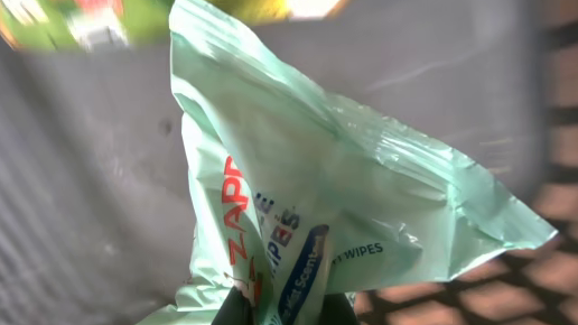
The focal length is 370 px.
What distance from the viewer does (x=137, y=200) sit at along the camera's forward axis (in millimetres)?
201

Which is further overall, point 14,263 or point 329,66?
point 14,263

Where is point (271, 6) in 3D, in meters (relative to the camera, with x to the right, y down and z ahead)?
(-0.007, -0.065, 0.153)

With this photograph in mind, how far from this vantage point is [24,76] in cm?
17.6

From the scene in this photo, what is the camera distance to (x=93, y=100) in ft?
0.595

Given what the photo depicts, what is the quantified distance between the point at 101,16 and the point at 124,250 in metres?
0.135

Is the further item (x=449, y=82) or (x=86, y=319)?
(x=86, y=319)

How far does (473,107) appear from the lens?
190mm

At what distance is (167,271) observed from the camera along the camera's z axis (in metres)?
0.216

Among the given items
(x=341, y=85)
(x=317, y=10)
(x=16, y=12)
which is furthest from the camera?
(x=341, y=85)

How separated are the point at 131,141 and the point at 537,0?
0.199m

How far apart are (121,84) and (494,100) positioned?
188mm

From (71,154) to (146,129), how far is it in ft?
0.146

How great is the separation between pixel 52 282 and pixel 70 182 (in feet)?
0.236

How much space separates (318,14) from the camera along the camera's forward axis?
165mm

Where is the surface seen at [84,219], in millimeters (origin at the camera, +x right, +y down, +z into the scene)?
(-118, 33, 203)

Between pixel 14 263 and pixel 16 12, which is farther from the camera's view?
pixel 14 263

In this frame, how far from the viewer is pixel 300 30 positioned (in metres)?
0.175

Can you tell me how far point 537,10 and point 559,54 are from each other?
0.021m

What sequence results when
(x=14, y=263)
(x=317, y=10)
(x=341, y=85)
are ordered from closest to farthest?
(x=317, y=10) < (x=341, y=85) < (x=14, y=263)

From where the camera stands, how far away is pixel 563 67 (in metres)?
0.157

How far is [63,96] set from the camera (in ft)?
0.591

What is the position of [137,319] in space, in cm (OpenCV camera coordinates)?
(-9.8, 10.2, 22.7)
